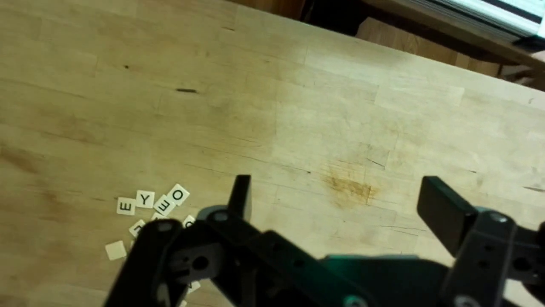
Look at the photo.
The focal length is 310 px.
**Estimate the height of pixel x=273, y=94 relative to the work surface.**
0.0cm.

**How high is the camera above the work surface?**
35.6cm.

